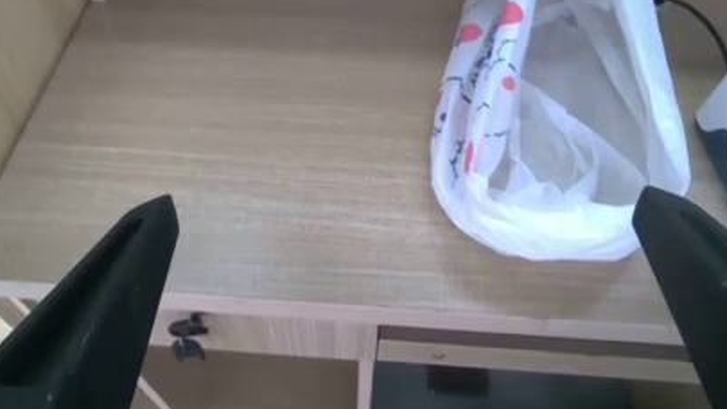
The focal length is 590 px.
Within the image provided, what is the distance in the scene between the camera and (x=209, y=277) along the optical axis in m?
0.432

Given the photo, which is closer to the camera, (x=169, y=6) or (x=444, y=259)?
(x=444, y=259)

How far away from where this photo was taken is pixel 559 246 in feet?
1.287

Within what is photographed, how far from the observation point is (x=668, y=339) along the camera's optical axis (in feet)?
1.425

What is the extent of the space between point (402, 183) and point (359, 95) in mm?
107

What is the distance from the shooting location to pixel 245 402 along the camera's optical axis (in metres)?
0.961

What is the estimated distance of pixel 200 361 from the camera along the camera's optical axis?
943 mm

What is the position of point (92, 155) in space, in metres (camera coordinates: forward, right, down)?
(0.495, -0.228, -0.041)

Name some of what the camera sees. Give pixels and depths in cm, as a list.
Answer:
- bag [555, 101]: 53.6 cm

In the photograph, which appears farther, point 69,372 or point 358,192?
point 358,192

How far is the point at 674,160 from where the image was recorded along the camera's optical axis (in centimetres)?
40.7

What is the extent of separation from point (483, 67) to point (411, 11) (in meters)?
0.178

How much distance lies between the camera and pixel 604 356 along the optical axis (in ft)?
1.687

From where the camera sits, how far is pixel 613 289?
17.35 inches

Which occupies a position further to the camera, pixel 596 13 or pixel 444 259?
pixel 596 13

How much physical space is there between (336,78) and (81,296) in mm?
485

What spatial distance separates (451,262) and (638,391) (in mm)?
822

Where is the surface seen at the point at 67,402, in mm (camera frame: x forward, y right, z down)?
(78, -40, 27)
